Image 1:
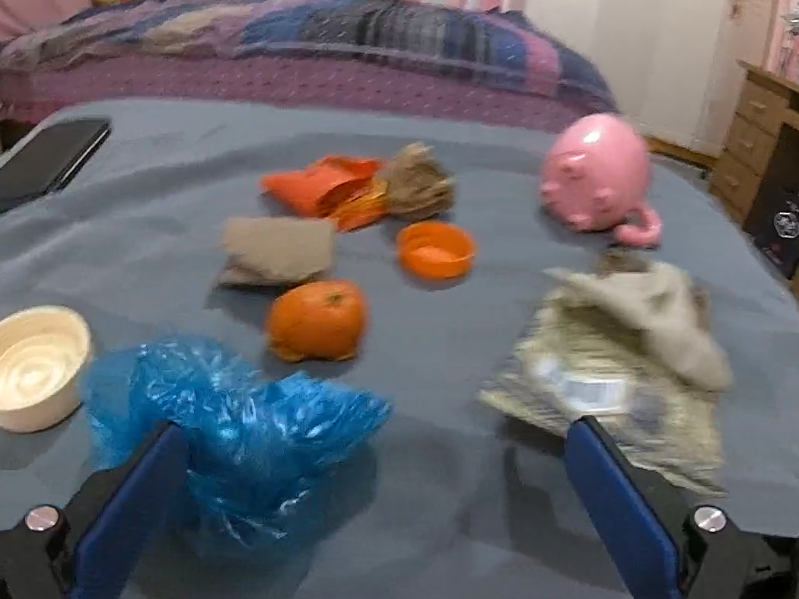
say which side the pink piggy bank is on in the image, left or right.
Right.
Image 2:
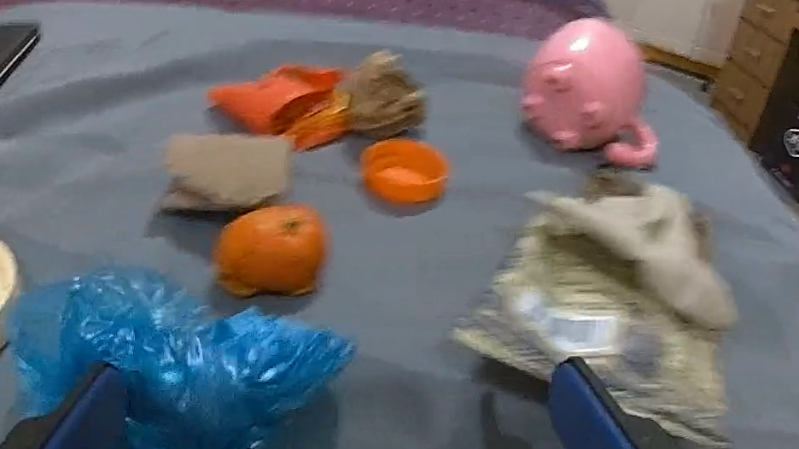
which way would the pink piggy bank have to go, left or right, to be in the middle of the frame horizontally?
Left.
